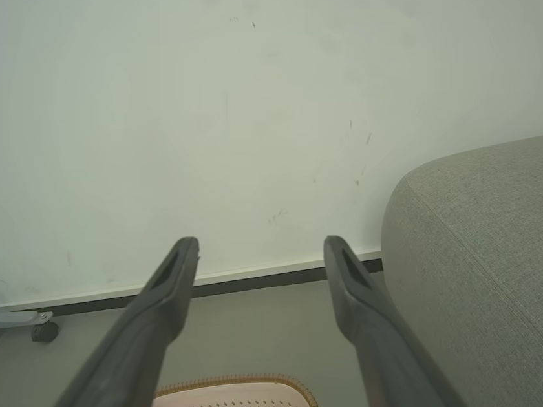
What's the distance from my viewpoint to the surface at (385, 131)?
=> Roughly 0.657m.
Give me the depth of the surface at (131, 48).
=> Roughly 0.621m.
How far does the camera sit from the surface at (4, 225)?
=> Roughly 0.807m.
